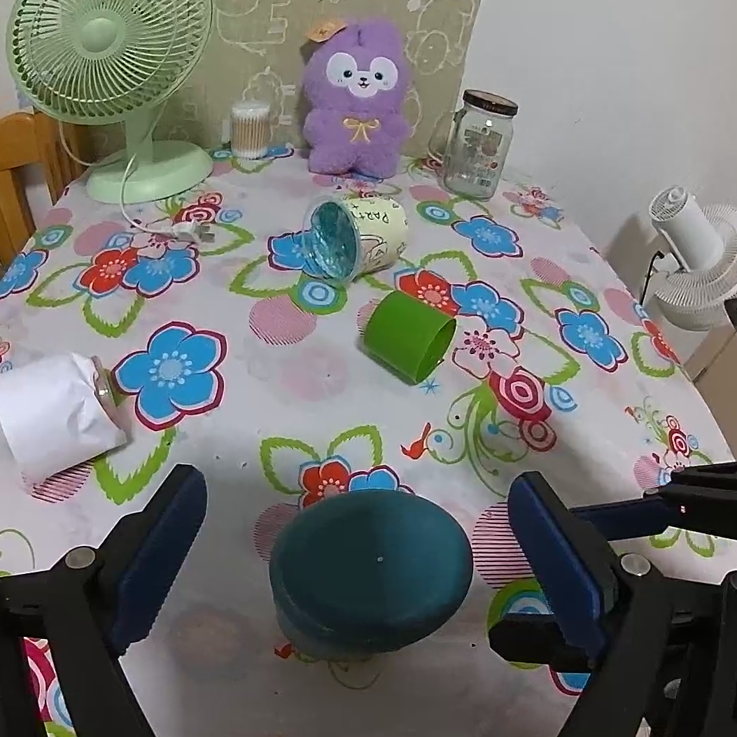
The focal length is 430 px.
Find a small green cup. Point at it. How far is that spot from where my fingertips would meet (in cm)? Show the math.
Where the fingertips would meet: at (352, 466), depth ≈ 13.1 cm
Small green cup: at (406, 334), depth ≈ 28.1 cm
Forward = object depth − fingertip depth = 28.1 − 13.1 = 15.0 cm
Right of the fingertips ≈ 3.5 cm
Down from the fingertips ≈ -4.8 cm
Total distance = √(forward² + right² + down²) = √(15.0² + 3.5² + (-4.8)²) = 16.1 cm
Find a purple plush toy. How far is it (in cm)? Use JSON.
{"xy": [355, 81], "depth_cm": 45.9}
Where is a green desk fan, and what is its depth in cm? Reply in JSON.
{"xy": [110, 24], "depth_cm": 25.5}
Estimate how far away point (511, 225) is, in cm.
50.6
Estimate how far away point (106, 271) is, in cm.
35.3
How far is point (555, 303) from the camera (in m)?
0.402
